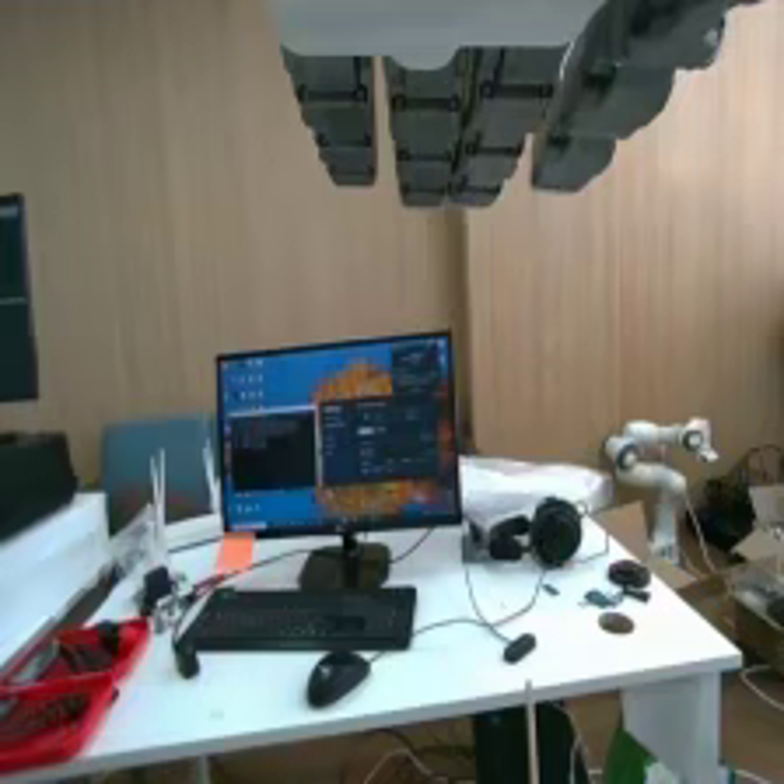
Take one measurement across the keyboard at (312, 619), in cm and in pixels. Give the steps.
Real size ~ 42.7 cm
Opposite edges: (197, 619), (411, 619)
Size in pixels = 411 - 197 = 214 px
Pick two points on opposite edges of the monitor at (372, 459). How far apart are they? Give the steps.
Real size ~ 53.6 cm
Opposite edges: (221, 467), (455, 455)
Size in pixels = sqrt((455 - 221)**2 + (467 - 455)**2) = 234 px
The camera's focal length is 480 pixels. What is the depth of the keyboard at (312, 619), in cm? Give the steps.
Distance = focal length * real size / size in pixels = 480 * 42.7 / 214 = 95.8 cm
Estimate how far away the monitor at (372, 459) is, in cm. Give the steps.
Distance = focal length * real size / size in pixels = 480 * 53.6 / 234 = 109.9 cm
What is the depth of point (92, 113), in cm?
247.1
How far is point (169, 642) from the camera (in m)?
0.92
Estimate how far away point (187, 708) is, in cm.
75.7
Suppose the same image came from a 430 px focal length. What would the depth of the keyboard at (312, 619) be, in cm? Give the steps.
Distance = focal length * real size / size in pixels = 430 * 42.7 / 214 = 85.8 cm
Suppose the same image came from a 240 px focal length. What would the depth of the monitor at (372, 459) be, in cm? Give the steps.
Distance = focal length * real size / size in pixels = 240 * 53.6 / 234 = 55.0 cm
